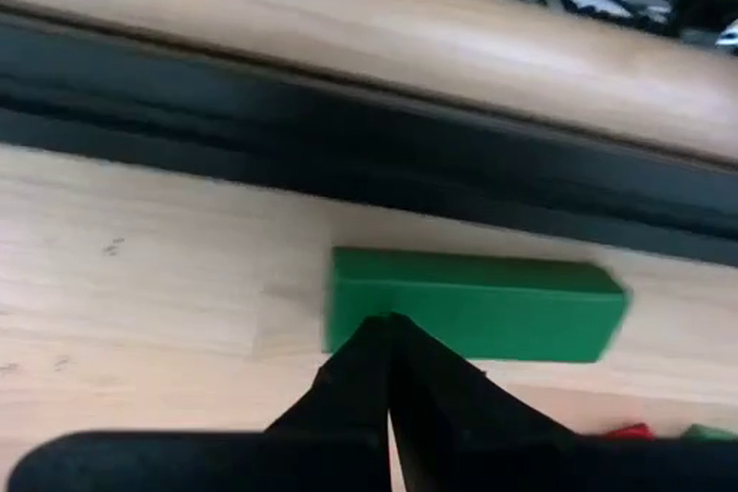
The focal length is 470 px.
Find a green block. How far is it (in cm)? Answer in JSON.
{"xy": [507, 308], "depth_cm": 11.5}
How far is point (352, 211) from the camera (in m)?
0.110
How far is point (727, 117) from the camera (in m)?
0.106
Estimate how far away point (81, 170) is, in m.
0.099
